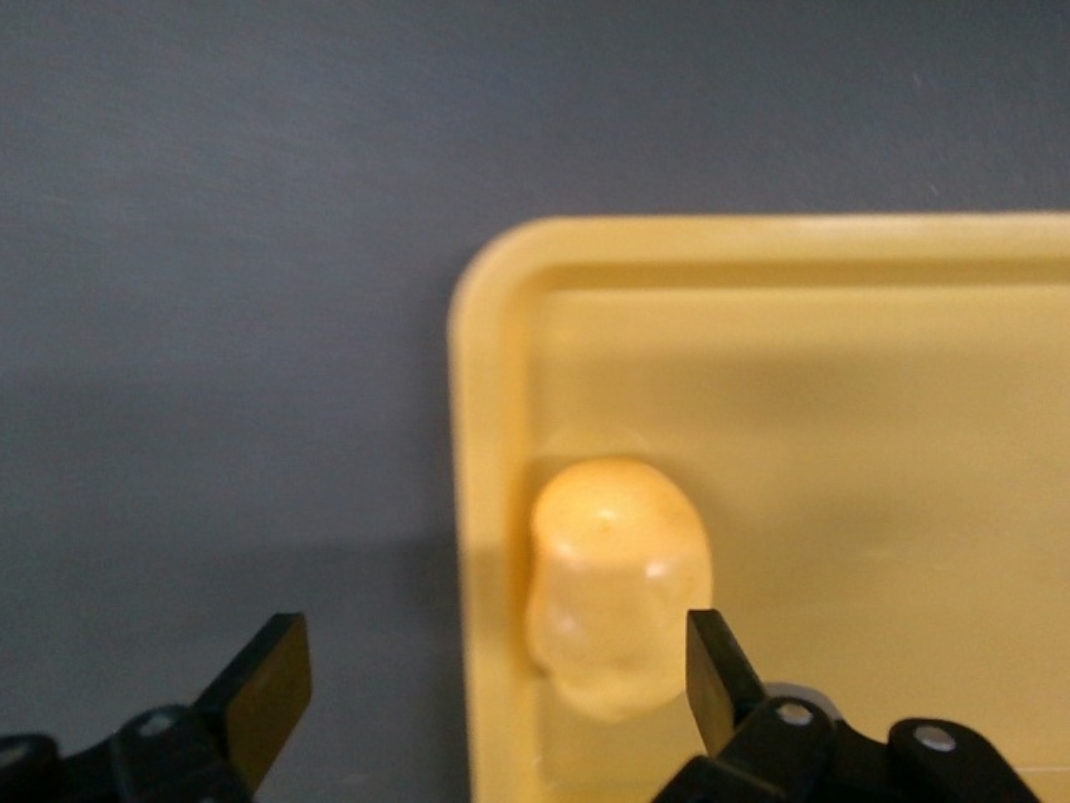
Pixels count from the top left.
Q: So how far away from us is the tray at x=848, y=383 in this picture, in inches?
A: 10 inches
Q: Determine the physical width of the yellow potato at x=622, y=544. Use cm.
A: 6 centimetres
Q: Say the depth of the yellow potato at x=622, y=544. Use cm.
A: 22 centimetres
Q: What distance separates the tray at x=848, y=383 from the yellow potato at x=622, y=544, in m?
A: 0.11 metres
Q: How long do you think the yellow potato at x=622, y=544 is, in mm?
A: 91 millimetres
